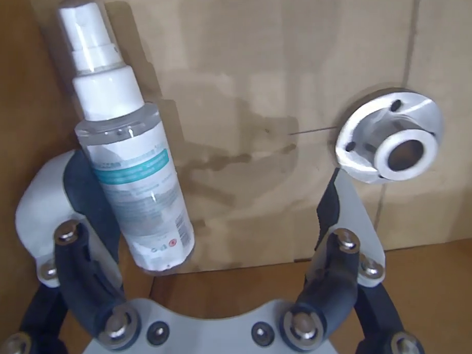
the round metal flange located at (389, 140) to the spray bottle located at (121, 135) dist (inches): 4.9
grip width for the round metal flange located at (389, 140) (inches): 2.4
camera range to the round metal flange located at (389, 140) (inches): 4.6
